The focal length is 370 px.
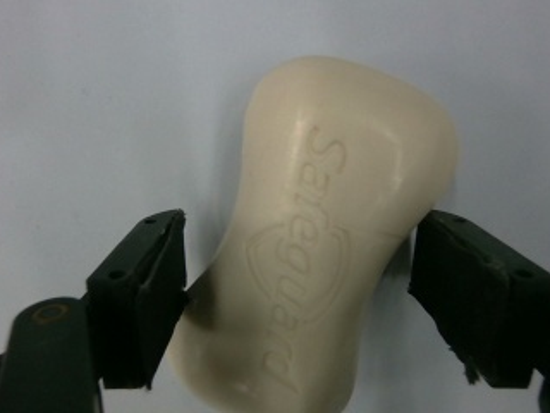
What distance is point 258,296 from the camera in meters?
0.088

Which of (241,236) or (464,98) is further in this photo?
(464,98)

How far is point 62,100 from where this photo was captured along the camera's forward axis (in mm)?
114

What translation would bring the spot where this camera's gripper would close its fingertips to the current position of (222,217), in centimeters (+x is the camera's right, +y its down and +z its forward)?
(-2.4, -0.4, 0.1)

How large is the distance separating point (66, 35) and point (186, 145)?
1.97 inches

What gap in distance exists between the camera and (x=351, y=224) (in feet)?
0.284

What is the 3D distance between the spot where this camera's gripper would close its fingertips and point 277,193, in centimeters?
2.7

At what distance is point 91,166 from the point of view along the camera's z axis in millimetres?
115

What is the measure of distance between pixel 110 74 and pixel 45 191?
0.138 ft

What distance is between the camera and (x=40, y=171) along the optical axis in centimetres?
11.6

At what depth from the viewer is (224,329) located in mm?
84

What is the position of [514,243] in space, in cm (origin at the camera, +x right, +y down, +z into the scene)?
(7.1, 1.1, 11.1)

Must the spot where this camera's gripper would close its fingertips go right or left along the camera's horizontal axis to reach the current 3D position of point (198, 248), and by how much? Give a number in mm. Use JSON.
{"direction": "left", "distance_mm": 31}

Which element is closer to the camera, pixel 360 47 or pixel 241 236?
pixel 241 236

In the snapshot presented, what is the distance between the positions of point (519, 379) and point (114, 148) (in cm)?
11.6

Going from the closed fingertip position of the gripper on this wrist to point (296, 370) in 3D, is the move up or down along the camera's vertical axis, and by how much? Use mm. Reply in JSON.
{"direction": "down", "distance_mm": 33}

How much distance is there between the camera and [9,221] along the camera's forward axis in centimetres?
11.8

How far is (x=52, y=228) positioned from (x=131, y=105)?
0.046 meters

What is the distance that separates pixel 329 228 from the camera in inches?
3.43

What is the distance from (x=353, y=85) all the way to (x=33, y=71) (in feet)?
0.329

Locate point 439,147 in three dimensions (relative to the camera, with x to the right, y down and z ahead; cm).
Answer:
(3.6, -1.3, 8.3)

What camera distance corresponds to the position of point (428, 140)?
3.33 inches

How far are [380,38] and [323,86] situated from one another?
0.153ft

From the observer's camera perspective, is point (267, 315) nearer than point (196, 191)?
Yes

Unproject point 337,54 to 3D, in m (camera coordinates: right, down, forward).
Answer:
(0.018, -0.045, 0.109)
